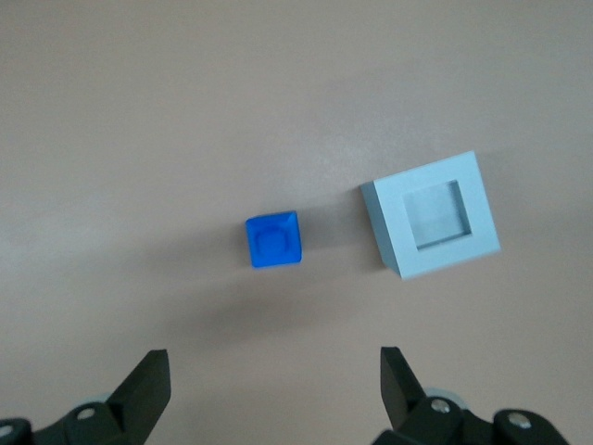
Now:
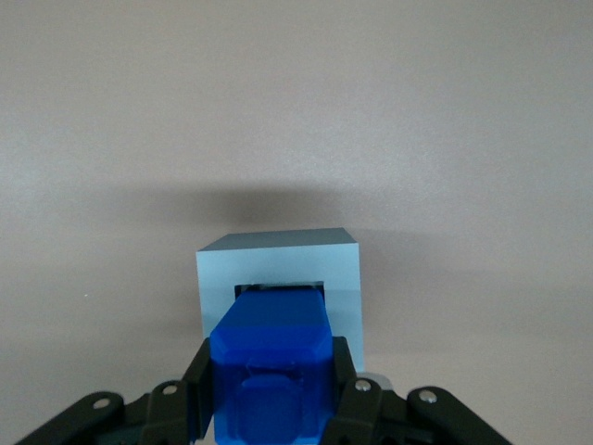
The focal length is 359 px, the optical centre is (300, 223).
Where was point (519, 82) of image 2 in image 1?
[543, 30]
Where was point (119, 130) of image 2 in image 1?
[271, 132]
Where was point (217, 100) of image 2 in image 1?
[335, 95]
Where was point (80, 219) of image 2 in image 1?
[256, 201]
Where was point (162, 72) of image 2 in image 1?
[293, 85]
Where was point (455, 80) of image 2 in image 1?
[497, 41]
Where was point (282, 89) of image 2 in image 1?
[378, 76]
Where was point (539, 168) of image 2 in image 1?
[572, 86]
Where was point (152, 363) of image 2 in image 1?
[329, 294]
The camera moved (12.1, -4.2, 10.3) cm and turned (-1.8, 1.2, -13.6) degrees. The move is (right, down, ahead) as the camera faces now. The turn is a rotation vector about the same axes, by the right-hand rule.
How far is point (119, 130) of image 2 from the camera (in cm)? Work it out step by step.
Same point in image 1: (271, 132)
Lens distortion: small
Without the rotation = (271, 132) rotated by (1.8, -1.2, 13.6) degrees = (287, 115)
Disparity in x = 287 - 119 = 168 px
Pixels from centre = 287 - 300 = -13 px
Depth = (focal length × move right - pixels from centre × move ahead) / disparity = (359 × 12.1 - (-13) × 10.3) / 168 = (4343.9 - (-133.9)) / 168 = 4477.8 / 168 = 26.7 cm
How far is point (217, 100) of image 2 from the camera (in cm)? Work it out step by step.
Same point in image 1: (335, 95)
Lens distortion: small
Without the rotation = (335, 95) rotated by (1.8, -1.2, 13.6) degrees = (359, 94)
Disparity in x = 359 - 217 = 142 px
Pixels from centre = 359 - 300 = 59 px
Depth = (focal length × move right - pixels from centre × move ahead) / disparity = (359 × 12.1 - 59 × 10.3) / 142 = (4343.9 - 607.7) / 142 = 3736.2 / 142 = 26.3 cm
